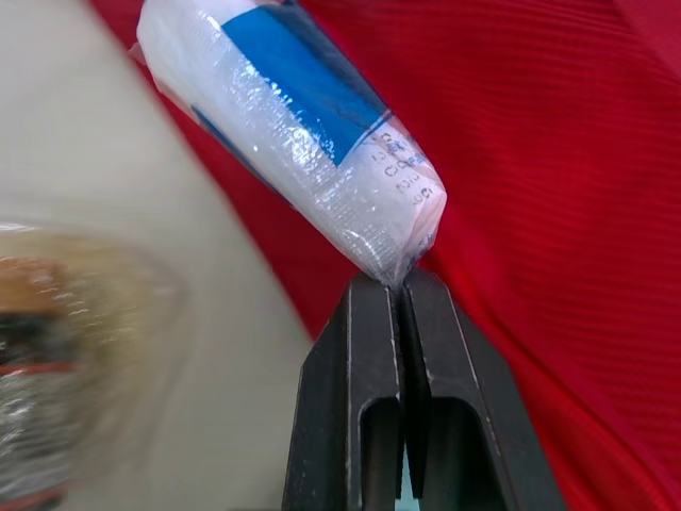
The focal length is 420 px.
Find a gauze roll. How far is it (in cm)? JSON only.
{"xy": [261, 79], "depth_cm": 8.4}
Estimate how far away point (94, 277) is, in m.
0.112
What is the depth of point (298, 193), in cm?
8.4
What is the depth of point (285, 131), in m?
0.083
